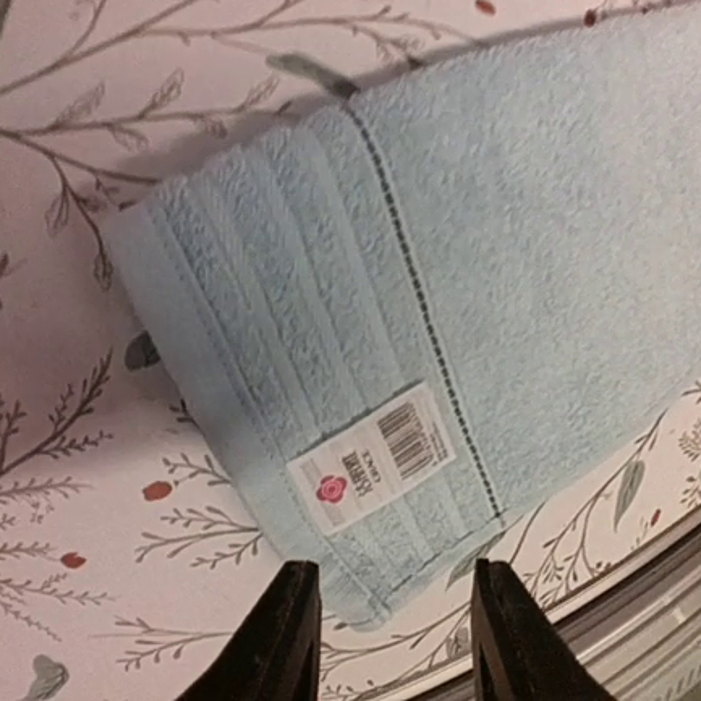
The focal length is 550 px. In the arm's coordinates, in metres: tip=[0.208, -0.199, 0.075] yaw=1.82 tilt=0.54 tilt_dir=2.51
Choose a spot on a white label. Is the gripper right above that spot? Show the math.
White label: pixel (373, 462)
Going straight down, the gripper lands at: (298, 457)
Error right in the image ~ 0.024 m
Error up in the image ~ -0.005 m
Image right, in the arm's axes = (cos(yaw), sin(yaw)) = (cos(1.82), sin(1.82)) = (-0.247, 0.969)
Image up, in the arm's axes = (-sin(yaw), cos(yaw)) = (-0.969, -0.247)
Move = error right * image right + error up * image up = 0.024 * (-0.247, 0.969) + (-0.005) * (-0.969, -0.247) = (-0.001, 0.024) m
Goal = tip + move = (0.208, -0.199) + (-0.001, 0.024) = (0.207, -0.175) m
Length of the move = sqrt((-0.001)**2 + 0.024**2) = 0.024 m
Lined up (within 0.02 m)? 0.024 >= 0.02, so no
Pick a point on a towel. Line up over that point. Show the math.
Towel: pixel (420, 303)
Going straight down, the gripper lands at: (298, 457)
Error right in the image ~ 0.039 m
Error up in the image ~ 0.045 m
Image right, in the arm's axes = (cos(yaw), sin(yaw)) = (cos(1.82), sin(1.82)) = (-0.247, 0.969)
Image up, in the arm's axes = (-sin(yaw), cos(yaw)) = (-0.969, -0.247)
Move = error right * image right + error up * image up = 0.039 * (-0.247, 0.969) + 0.045 * (-0.969, -0.247) = (-0.053, 0.027) m
Goal = tip + move = (0.208, -0.199) + (-0.053, 0.027) = (0.155, -0.172) m
Length of the move = sqrt((-0.053)**2 + 0.027**2) = 0.059 m
Lined up before moving (within 0.02 m)? 0.059 >= 0.02, so no
